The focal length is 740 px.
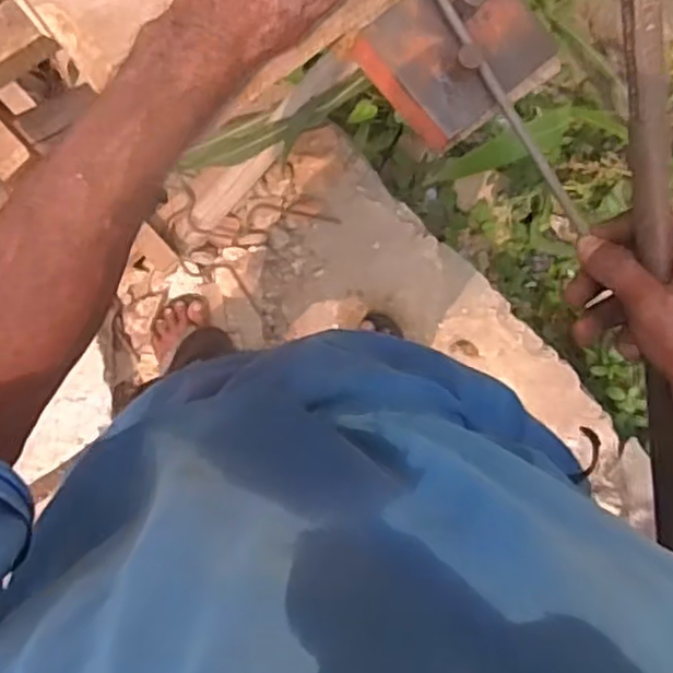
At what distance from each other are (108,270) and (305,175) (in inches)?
41.26

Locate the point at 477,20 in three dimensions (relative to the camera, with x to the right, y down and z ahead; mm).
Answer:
(88, -200, 431)

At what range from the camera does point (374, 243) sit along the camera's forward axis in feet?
4.734

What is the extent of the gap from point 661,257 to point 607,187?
4.211 feet

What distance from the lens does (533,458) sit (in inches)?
17.58

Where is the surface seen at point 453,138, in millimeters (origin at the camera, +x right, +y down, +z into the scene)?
(73, -128, 448)

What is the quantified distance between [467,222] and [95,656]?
1740mm

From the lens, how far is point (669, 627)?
247 mm

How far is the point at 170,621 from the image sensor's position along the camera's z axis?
22.1 cm

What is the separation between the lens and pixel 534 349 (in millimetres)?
1461

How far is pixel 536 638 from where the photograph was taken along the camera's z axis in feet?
0.760

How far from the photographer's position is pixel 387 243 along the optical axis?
144.9 centimetres

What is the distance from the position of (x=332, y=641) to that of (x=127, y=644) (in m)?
0.054

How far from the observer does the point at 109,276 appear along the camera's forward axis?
1.207ft

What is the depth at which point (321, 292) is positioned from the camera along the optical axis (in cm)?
143.5

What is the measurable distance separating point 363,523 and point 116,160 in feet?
0.660

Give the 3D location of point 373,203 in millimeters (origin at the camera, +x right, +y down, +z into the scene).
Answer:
(71, -276, 1434)
